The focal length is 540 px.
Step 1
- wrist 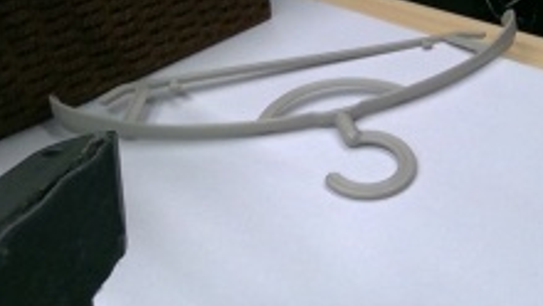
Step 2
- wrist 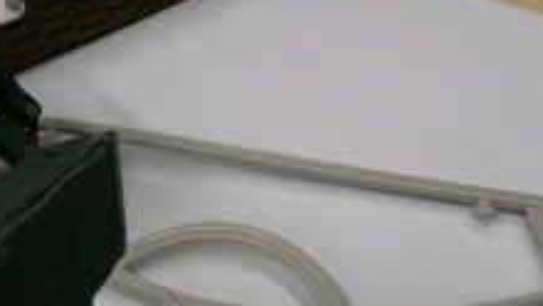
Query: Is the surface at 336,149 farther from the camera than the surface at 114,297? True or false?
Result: True.
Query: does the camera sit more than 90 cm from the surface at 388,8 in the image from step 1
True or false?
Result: False.
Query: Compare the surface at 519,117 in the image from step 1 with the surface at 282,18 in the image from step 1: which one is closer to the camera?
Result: surface at 519,117 in the image from step 1
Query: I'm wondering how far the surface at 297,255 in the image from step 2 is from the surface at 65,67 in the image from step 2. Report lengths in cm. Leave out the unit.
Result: 27.2
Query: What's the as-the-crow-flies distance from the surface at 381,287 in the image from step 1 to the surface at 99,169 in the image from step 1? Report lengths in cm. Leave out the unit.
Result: 23.8
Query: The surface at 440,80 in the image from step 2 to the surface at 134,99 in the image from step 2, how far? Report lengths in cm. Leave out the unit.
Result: 21.8
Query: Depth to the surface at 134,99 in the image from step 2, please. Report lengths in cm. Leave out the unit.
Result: 39.5
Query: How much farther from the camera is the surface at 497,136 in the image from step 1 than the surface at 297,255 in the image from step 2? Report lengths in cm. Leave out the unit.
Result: 10.3
